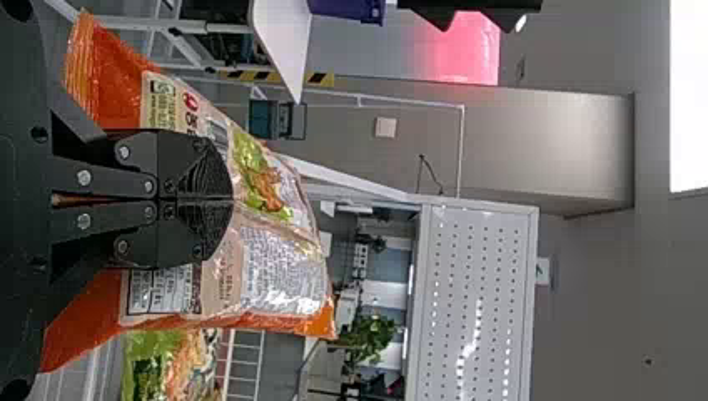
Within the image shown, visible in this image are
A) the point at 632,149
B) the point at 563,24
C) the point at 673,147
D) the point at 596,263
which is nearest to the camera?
the point at 673,147

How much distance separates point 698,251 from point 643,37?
1371mm

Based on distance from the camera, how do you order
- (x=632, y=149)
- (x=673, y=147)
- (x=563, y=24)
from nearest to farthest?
(x=673, y=147)
(x=632, y=149)
(x=563, y=24)

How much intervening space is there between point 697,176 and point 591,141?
55.6 centimetres

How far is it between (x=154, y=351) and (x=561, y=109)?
8.230 feet

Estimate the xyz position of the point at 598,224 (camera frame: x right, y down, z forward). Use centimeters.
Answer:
(167.7, 17.7, 246.1)

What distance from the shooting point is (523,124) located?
2.252m

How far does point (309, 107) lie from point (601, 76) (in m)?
2.145

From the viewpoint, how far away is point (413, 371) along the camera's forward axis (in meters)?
0.580

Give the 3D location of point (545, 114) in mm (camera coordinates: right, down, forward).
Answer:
(1196, -530, 2252)

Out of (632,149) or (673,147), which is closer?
(673,147)

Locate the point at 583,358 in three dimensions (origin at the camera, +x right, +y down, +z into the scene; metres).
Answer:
(1.585, 1.102, 2.474)

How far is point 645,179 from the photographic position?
2061 mm

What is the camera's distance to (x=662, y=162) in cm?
195.5

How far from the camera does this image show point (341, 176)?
46.9 centimetres

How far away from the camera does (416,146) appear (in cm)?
228.2

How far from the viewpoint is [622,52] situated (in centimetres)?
242.0

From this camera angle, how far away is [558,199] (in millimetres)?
2264

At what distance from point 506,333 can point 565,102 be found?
7.078 feet

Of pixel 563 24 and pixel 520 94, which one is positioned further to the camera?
pixel 563 24

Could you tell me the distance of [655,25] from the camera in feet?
7.002

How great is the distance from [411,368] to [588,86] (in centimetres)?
303.6
